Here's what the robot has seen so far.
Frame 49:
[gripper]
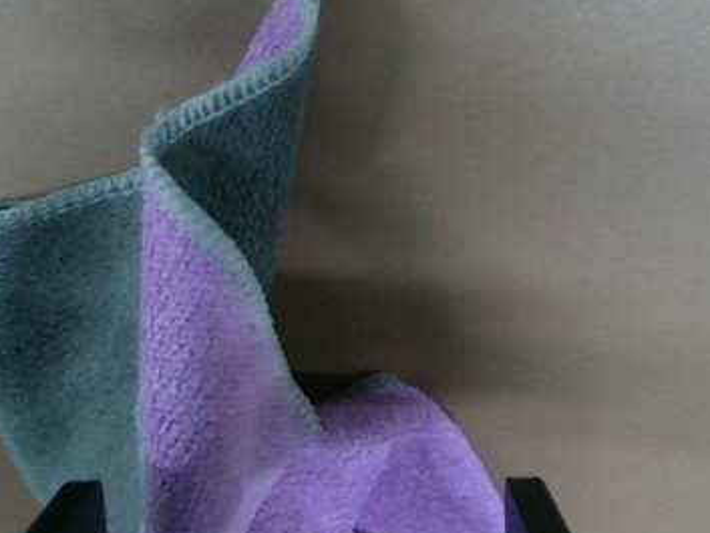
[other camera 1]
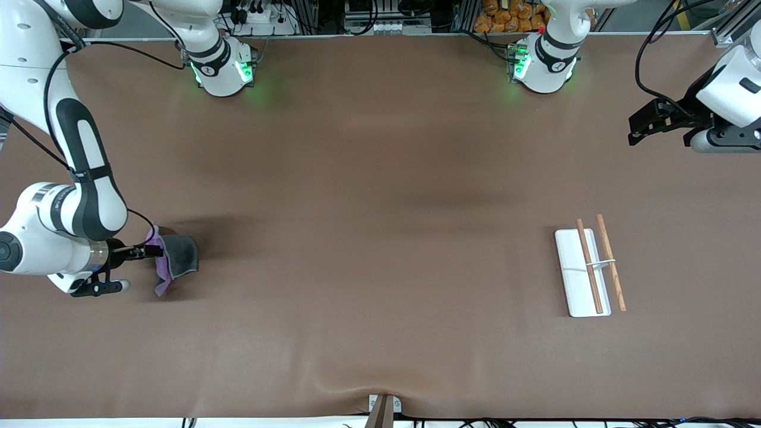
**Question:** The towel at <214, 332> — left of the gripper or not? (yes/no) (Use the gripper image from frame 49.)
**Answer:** yes

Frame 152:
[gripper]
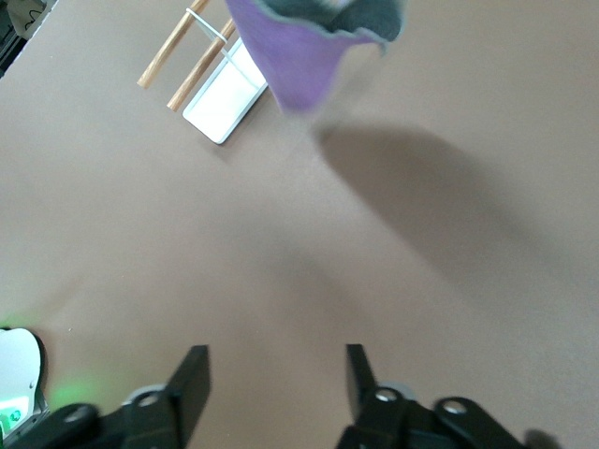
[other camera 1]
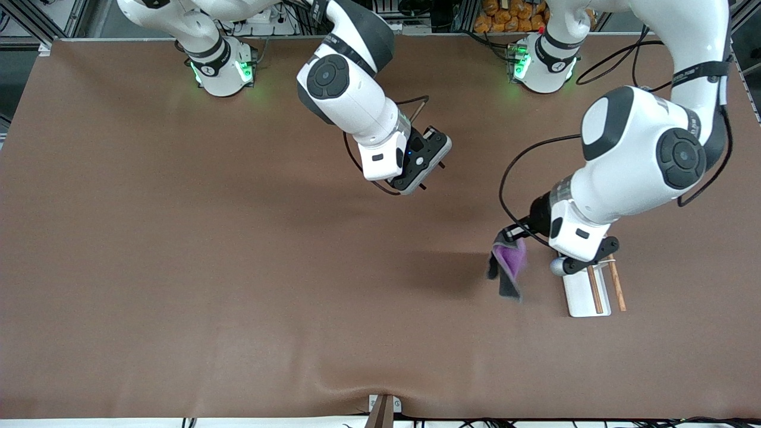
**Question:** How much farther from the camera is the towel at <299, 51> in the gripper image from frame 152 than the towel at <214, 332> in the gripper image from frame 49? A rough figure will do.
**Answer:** 17 centimeters

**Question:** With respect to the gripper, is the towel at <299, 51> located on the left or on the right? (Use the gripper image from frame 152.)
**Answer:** right

